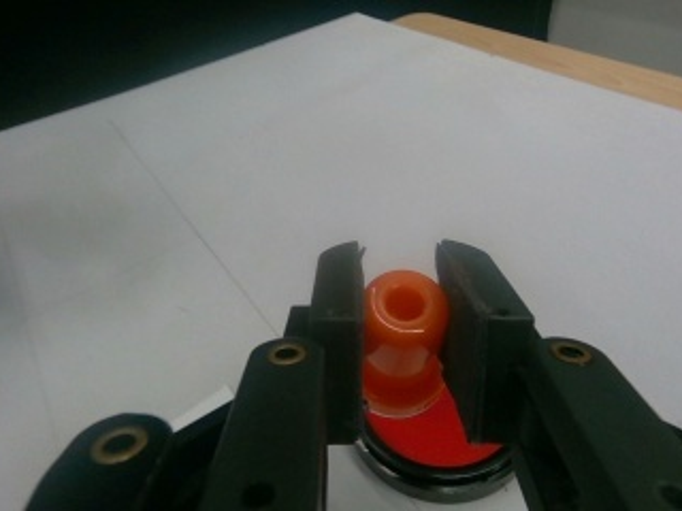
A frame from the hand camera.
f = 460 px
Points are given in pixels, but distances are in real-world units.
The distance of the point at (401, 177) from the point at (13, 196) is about 26.0cm.
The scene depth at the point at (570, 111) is 31.3cm.
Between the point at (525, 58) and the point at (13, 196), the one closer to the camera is the point at (13, 196).
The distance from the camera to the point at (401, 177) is 28.0cm.
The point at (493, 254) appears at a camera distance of 22.4cm.
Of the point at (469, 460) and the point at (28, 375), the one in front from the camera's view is the point at (469, 460).
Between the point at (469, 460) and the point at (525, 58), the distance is 39.7cm.
